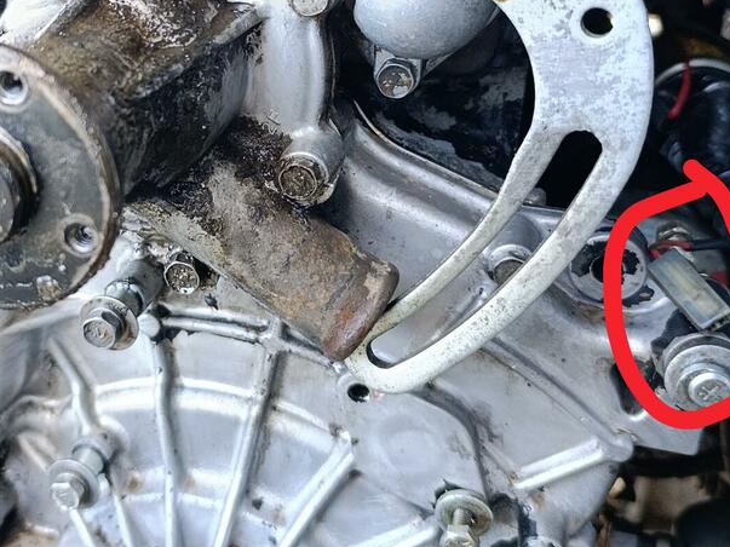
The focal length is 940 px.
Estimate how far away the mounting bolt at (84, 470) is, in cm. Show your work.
Opposite edges: (92, 439), (65, 510)
True size ≈ 3.1 cm
Apparent size = √((92 − 65)² + (510 − 439)²) = 76 px
Distance from the camera = focal length × true size ÷ apparent size = 940 × 3.1 ÷ 76 = 38.3 cm
